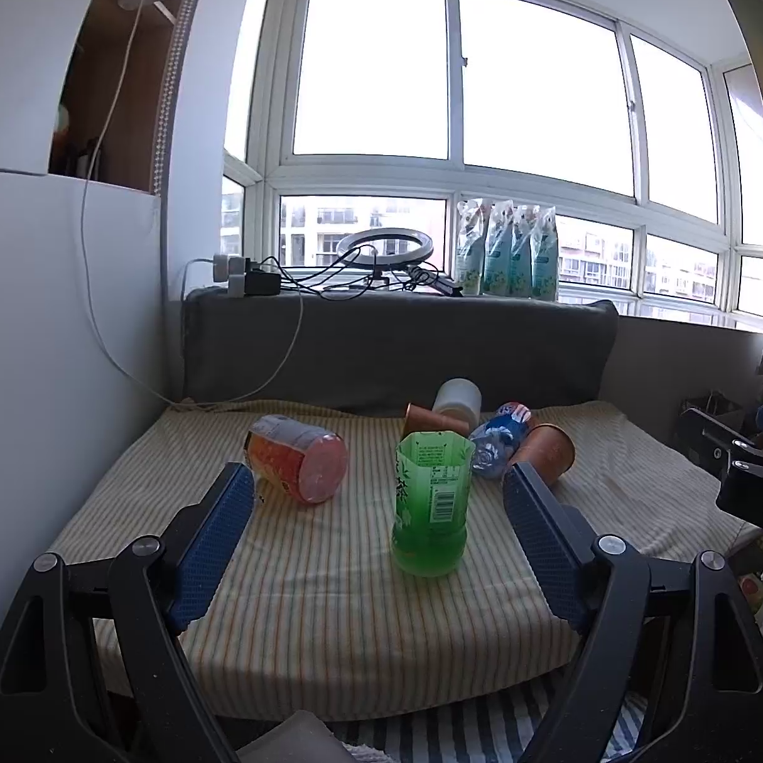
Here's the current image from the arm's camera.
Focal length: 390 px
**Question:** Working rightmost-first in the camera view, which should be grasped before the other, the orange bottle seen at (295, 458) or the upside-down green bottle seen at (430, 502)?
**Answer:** The upside-down green bottle.

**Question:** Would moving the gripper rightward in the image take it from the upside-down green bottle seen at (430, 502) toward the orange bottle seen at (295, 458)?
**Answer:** No.

